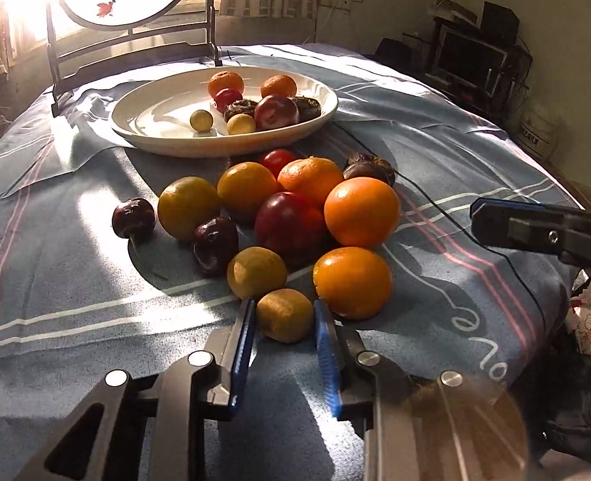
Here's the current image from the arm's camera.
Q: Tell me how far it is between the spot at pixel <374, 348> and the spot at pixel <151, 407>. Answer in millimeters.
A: 87 millimeters
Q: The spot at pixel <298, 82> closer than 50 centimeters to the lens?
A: Yes
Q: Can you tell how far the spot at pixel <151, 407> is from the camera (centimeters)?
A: 6.1 centimeters
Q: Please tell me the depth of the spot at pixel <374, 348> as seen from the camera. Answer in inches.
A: 4.2 inches
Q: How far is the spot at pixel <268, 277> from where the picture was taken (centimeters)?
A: 12.6 centimeters
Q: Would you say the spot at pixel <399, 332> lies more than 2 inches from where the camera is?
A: Yes
